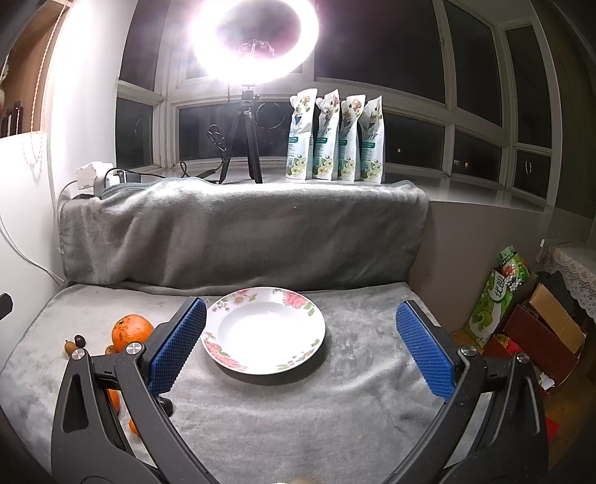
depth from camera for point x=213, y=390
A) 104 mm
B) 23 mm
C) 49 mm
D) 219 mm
D
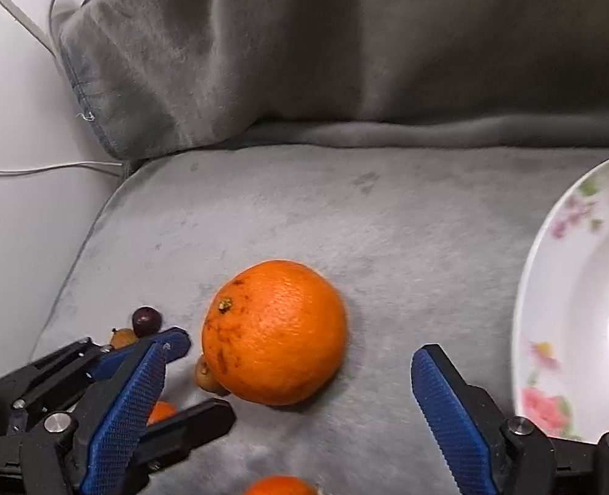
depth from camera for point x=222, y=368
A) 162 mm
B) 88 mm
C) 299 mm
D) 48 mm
A
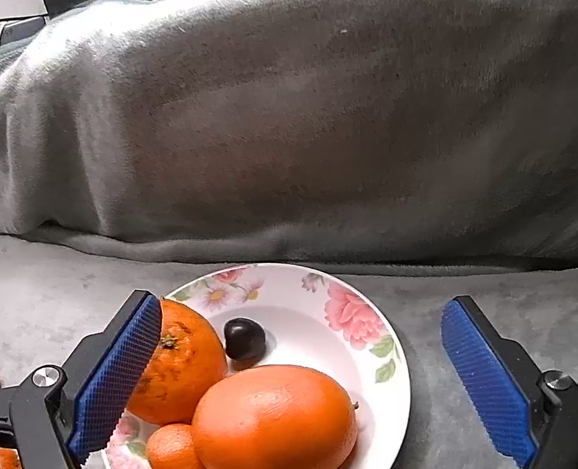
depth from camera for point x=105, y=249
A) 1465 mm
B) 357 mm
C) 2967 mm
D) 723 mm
B
